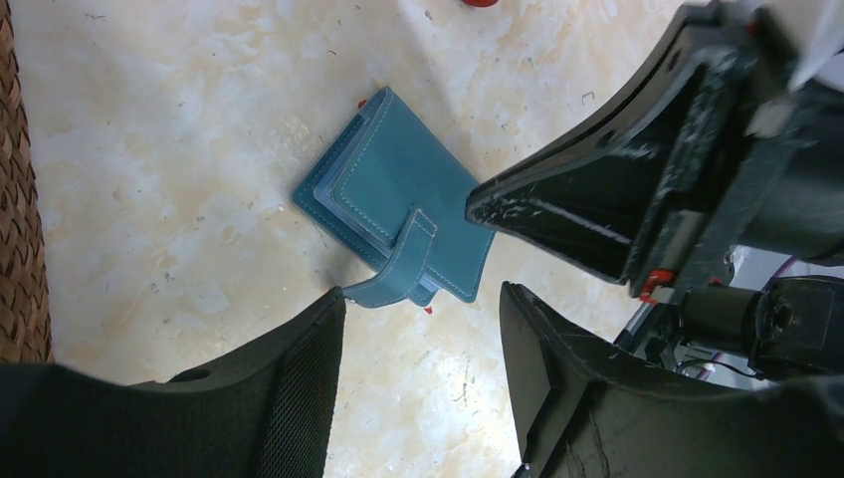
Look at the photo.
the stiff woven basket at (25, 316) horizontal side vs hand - Left
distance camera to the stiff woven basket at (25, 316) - 0.132 m
